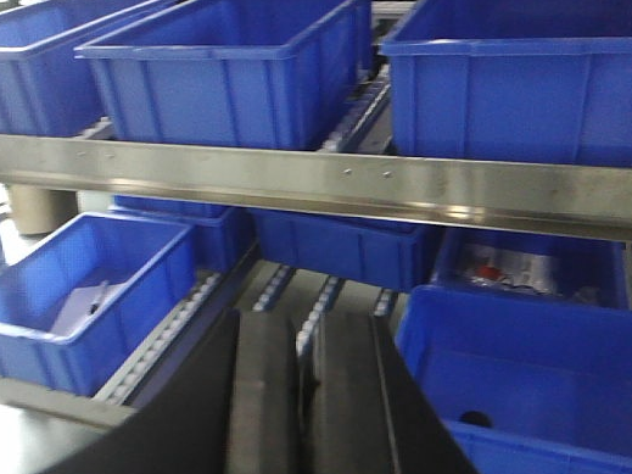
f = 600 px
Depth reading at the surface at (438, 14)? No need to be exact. approximately 44 inches
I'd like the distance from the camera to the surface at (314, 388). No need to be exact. approximately 4 inches
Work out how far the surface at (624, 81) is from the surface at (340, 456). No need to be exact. approximately 30 inches
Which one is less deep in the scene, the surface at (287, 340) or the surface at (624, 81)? the surface at (287, 340)
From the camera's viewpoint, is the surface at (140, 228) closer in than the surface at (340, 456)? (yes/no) no
